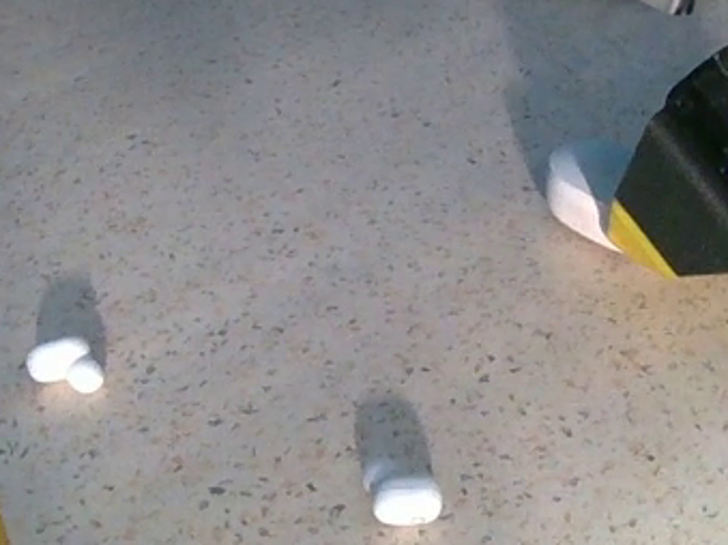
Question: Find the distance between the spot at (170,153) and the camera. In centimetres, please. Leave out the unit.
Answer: 40.1

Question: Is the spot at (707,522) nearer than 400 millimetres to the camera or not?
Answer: yes

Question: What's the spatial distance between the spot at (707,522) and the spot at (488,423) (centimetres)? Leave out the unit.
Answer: 7.4

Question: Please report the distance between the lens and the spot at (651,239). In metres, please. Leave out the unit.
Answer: 0.289

